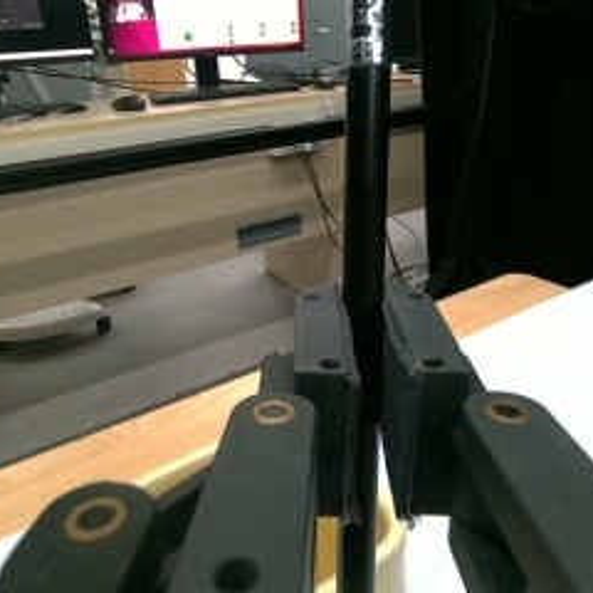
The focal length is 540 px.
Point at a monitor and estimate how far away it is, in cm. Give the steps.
Pixel: (151, 30)
Opposite edges: (105, 44), (302, 44)
Span in the image = 302 - 105 = 197 px
Real span: about 60.9 cm
Depth = focal length * real span / span in the image = 540 * 60.9 / 197 = 166.9 cm
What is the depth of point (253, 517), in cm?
5.3
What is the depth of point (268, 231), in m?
1.59
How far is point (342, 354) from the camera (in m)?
0.08
